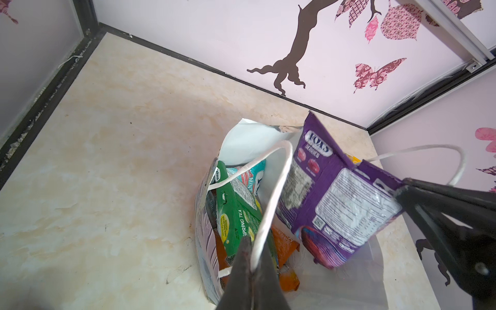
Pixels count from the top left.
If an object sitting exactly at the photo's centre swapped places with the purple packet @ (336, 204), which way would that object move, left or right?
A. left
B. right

B. right

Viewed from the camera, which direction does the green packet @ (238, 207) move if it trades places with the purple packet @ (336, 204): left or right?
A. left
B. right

B. right

